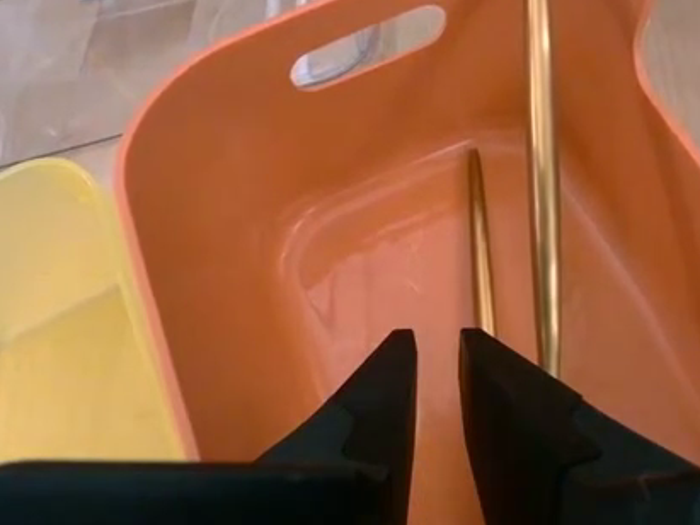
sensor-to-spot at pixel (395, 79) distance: 0.172 m
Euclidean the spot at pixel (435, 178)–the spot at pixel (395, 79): 0.043 m
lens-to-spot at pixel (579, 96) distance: 0.174 m
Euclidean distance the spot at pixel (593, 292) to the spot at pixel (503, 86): 0.077 m
